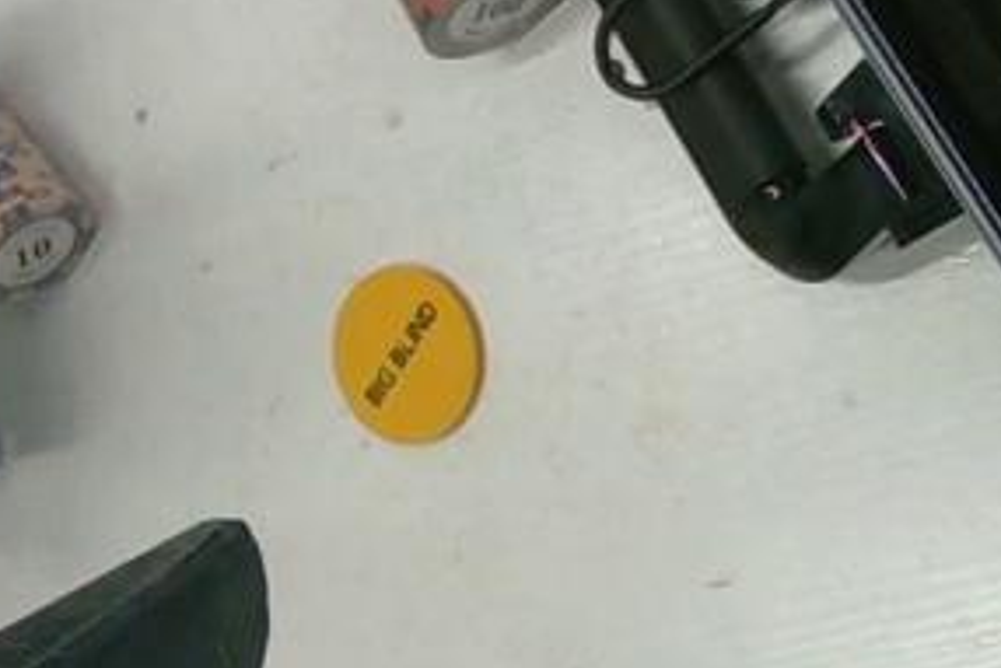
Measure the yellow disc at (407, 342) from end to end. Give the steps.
Physical size ≈ 4.7 cm
Endpoints: (407, 267), (407, 442)
Apparent size = 442 − 267 = 175 px
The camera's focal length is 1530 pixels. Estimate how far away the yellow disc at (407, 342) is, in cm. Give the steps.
Depth = focal length × physical size / apparent size = 1530 × 4.7 / 175 = 41.1 cm
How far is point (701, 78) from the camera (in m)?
0.338
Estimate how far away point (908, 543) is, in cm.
35.0
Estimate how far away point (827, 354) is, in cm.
35.5
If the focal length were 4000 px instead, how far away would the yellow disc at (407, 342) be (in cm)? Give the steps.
Depth = focal length × physical size / apparent size = 4000 × 4.7 / 175 = 107.4 cm
